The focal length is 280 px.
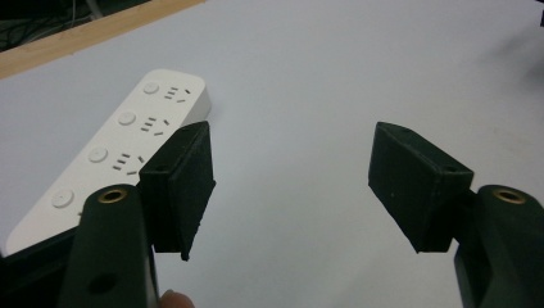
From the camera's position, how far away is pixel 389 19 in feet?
1.357

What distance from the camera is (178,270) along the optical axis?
8.29 inches

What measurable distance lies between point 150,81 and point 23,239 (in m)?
0.167

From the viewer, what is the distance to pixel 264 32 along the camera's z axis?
38.9 centimetres

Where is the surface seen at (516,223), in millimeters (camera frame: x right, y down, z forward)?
(54, 15, 61)

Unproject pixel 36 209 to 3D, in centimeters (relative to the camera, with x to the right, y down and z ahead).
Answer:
(-17.2, 4.1, 20.2)

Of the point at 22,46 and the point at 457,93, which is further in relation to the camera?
the point at 22,46

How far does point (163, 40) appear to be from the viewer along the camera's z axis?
375mm

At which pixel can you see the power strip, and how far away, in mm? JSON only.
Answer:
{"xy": [121, 137], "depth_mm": 240}

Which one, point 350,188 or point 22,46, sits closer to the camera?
point 350,188

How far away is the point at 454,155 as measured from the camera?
0.887 ft

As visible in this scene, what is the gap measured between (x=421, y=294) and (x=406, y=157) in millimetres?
166

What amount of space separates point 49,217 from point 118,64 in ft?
0.707

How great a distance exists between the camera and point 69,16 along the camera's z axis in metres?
1.561

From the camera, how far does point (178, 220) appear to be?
0.077 m

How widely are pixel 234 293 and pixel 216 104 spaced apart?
191mm

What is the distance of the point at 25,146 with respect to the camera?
0.889ft

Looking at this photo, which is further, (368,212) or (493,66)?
(493,66)
